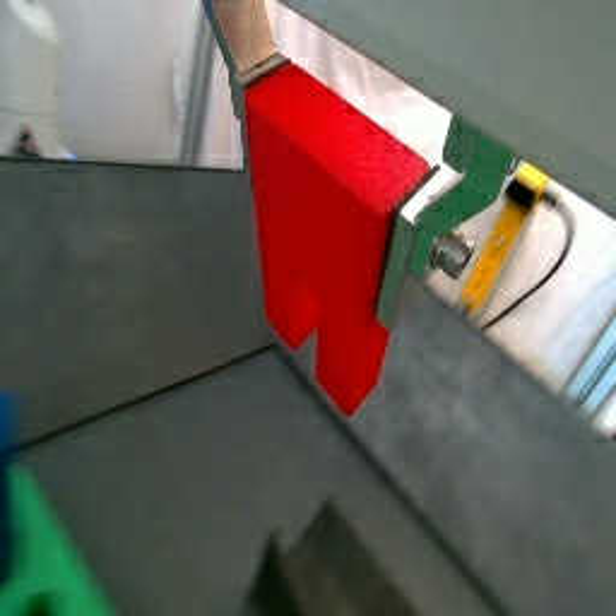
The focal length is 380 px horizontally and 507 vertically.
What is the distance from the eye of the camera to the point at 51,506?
1.091ft

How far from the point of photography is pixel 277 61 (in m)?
0.185

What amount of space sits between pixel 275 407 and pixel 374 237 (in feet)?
1.301

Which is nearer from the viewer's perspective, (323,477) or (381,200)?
(381,200)

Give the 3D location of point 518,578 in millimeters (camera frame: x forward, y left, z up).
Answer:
(426, -249, -230)

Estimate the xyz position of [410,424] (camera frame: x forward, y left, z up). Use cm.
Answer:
(50.9, -14.8, -11.6)

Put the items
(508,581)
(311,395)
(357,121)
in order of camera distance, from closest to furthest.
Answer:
(357,121) → (508,581) → (311,395)

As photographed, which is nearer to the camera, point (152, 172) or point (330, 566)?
point (330, 566)

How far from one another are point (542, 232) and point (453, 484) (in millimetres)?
316

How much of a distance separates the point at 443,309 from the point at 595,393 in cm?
21.0

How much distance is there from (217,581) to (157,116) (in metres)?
0.908

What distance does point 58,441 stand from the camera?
37.5cm

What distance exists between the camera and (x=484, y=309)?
2.000ft

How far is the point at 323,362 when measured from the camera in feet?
0.757

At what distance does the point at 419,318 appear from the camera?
1.829ft

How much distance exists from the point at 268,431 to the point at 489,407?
0.292 meters

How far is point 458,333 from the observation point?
538 millimetres

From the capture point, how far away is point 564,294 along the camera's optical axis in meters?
0.546

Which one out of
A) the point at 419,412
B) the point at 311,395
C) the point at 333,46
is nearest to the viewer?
the point at 419,412

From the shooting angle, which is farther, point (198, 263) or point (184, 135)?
point (184, 135)

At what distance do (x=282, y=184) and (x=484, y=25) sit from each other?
10.7 cm

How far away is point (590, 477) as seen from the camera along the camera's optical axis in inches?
17.47

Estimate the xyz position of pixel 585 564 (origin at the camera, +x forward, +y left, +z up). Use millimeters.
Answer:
(417, -318, -212)
